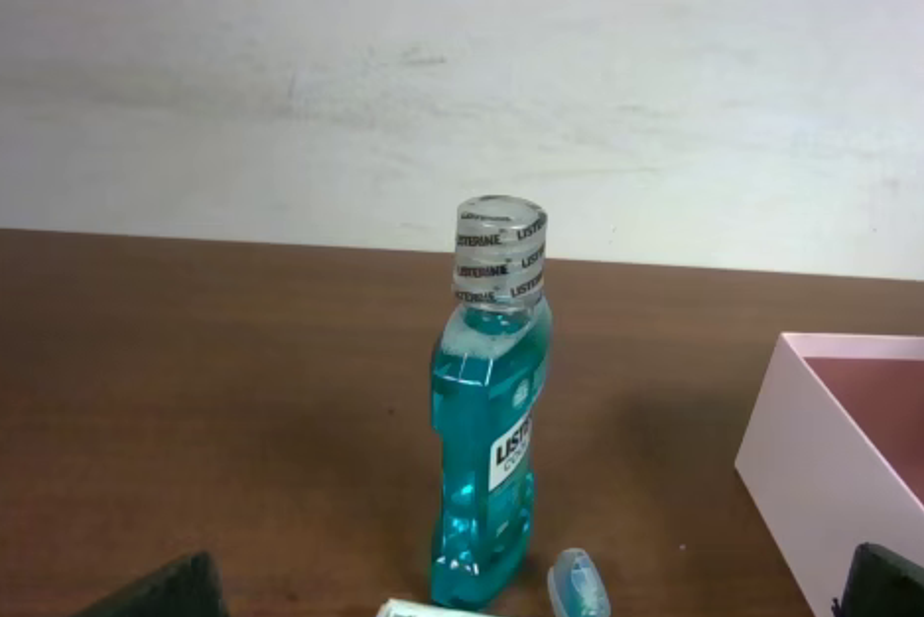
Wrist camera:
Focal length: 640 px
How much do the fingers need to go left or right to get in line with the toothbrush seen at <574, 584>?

1.5 centimetres right.

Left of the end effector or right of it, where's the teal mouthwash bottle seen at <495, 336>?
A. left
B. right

A.

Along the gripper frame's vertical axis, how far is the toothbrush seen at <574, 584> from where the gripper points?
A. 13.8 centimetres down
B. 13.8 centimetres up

A.

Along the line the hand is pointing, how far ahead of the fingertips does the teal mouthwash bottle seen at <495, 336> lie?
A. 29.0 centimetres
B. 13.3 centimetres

B.

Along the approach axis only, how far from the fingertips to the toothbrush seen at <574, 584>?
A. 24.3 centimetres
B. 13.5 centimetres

B.

